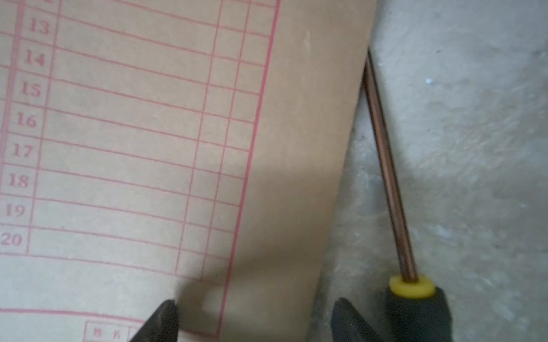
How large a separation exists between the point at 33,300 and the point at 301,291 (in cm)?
10.2

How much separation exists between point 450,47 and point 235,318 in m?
0.124

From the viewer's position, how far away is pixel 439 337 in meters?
0.085

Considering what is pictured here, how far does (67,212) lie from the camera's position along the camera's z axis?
86 millimetres

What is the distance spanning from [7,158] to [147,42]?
0.208 feet

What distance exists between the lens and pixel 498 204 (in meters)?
0.094

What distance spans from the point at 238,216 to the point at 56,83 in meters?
0.080

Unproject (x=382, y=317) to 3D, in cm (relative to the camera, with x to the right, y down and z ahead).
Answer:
(4.1, 5.2, 9.9)

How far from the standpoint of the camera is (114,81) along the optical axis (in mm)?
86

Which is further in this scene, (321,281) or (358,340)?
(321,281)

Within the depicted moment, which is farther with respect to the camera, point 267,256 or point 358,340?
point 267,256

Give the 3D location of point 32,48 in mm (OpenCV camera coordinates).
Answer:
(-84, -40, 80)

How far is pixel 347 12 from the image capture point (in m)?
0.094

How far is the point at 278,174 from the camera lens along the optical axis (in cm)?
9.6

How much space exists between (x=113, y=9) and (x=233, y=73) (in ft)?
0.153

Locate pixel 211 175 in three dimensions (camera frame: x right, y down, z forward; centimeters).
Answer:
(-2.4, 0.2, 9.4)

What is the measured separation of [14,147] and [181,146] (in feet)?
0.192

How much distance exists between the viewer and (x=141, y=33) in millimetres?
85

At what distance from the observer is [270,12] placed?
89mm

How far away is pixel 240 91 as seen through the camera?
9.1cm
